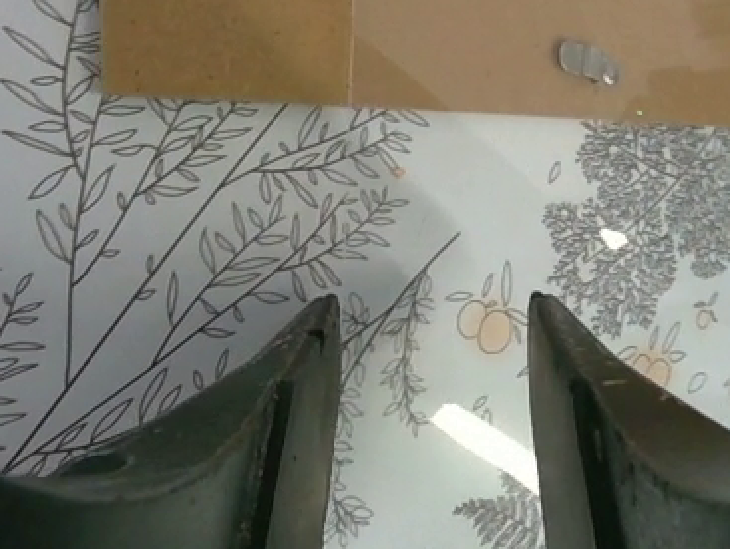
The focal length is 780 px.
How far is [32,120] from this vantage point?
0.417 ft

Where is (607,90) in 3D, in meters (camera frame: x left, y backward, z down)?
(-0.062, -0.190, -0.047)

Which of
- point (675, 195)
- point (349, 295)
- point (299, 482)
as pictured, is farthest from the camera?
point (675, 195)

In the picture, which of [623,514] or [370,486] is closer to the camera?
[623,514]

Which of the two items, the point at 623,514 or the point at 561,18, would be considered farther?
the point at 561,18

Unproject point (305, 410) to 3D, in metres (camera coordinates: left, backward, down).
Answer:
(0.008, -0.106, 0.018)

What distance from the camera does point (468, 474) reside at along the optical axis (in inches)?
7.00

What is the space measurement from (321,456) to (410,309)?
0.192 feet

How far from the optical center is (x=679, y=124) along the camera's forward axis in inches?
8.06

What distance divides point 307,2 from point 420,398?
85 millimetres

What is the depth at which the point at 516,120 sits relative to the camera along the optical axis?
0.18 meters

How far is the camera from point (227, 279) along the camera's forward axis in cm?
14.6

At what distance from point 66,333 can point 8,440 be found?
1.8cm

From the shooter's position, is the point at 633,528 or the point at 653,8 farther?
the point at 653,8

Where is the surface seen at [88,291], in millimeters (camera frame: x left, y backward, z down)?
(45, -134, 3)

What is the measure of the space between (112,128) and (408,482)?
0.09m

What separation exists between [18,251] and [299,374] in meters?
0.05

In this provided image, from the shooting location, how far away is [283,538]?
0.297 ft

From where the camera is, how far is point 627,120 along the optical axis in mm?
194

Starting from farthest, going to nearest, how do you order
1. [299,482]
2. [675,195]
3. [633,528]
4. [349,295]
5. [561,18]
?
[675,195]
[561,18]
[349,295]
[299,482]
[633,528]

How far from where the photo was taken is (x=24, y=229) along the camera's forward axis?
0.13 meters

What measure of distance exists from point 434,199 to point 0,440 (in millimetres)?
91

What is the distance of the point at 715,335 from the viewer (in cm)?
22.0
